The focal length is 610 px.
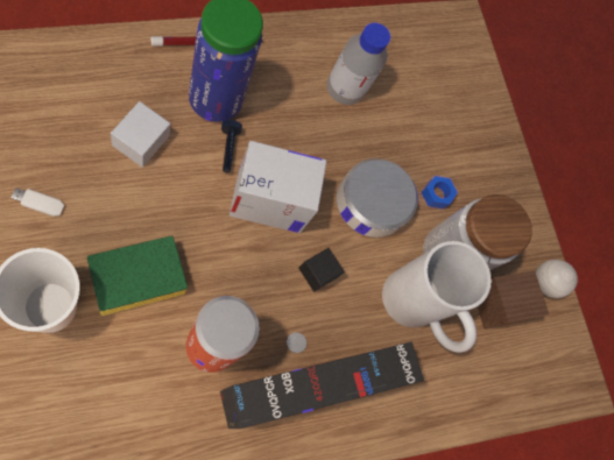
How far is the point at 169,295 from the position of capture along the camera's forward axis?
24.00 inches

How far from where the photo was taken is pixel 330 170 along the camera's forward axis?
720mm

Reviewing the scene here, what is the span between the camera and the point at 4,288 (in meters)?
0.524

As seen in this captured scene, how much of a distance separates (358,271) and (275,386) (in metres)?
0.193

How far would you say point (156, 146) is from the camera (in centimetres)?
66.1

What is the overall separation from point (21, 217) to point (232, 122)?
0.249 m

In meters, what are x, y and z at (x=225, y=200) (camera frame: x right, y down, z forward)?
(-0.091, -0.032, 0.676)

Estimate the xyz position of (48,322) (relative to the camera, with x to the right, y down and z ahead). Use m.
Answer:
(-0.257, 0.092, 0.585)

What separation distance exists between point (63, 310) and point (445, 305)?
1.218 feet

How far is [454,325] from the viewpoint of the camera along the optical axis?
699mm

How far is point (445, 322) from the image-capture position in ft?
2.290

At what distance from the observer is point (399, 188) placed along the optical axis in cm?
69.5

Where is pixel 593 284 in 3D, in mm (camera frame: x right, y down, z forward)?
(718, 139, 1649)

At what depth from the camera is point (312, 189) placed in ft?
2.042

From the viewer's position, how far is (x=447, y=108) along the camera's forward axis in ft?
2.583

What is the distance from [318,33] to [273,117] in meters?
0.135
